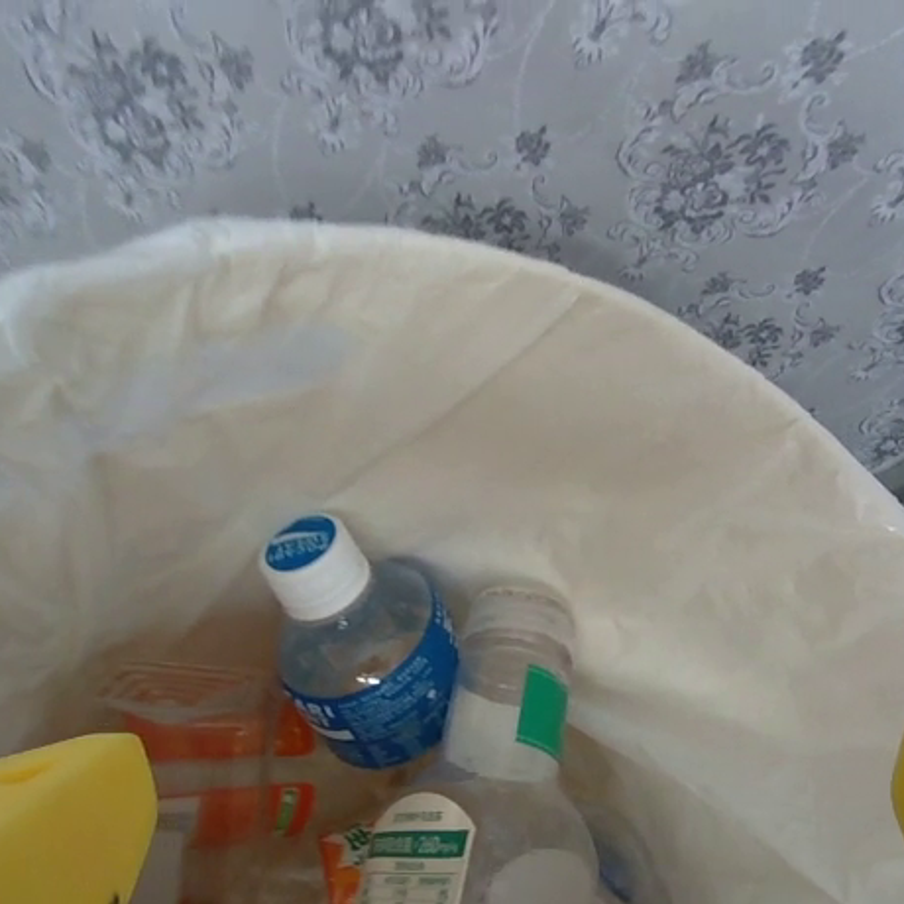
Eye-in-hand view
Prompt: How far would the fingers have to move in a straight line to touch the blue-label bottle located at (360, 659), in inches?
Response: About 6.7 inches

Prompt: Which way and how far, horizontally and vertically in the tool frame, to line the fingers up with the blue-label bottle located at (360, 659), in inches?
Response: Left: 2.0 inches, down: 3.6 inches

